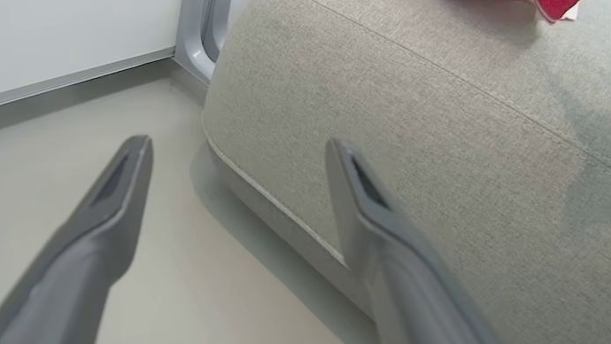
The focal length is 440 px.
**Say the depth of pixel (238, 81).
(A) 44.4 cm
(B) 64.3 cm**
A

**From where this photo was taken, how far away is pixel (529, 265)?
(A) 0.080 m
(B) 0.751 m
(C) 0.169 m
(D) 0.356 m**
D

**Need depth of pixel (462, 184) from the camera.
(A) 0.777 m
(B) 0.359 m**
B

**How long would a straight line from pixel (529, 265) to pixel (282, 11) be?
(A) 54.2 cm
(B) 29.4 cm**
B

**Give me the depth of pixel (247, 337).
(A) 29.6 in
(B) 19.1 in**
B

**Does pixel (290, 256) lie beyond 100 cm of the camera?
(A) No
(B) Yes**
A

